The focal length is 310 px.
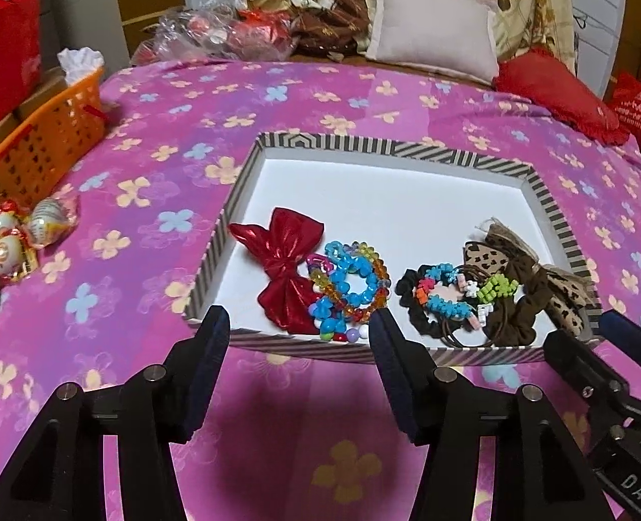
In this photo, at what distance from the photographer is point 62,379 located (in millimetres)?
172

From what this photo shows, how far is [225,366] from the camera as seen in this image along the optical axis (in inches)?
7.85

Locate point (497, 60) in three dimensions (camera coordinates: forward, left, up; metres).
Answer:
(0.702, -0.563, 0.597)

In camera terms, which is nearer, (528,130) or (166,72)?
(528,130)

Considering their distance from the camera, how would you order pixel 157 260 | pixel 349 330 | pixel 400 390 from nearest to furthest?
pixel 400 390, pixel 349 330, pixel 157 260

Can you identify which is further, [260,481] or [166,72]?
[166,72]

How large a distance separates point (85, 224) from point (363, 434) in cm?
34.0

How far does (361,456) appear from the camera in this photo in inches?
6.50

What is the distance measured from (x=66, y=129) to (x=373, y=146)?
43.0 centimetres

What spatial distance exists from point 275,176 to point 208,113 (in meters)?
0.223

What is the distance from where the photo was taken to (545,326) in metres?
0.217

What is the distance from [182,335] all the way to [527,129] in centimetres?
63.5

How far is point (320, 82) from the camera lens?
0.517 meters

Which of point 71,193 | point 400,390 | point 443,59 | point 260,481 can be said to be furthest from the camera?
point 443,59

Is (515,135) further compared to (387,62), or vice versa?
(387,62)

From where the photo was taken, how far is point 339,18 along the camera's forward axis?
667 mm

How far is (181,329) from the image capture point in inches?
8.40

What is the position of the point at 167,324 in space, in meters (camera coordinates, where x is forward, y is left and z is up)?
(0.215, 0.116, -0.051)

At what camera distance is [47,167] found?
29.7cm

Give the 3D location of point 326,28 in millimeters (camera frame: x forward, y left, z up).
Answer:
(674, -28, 622)

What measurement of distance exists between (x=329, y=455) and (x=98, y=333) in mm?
199

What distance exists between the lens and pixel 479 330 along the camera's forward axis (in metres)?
0.216

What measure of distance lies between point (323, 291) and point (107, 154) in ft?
1.296
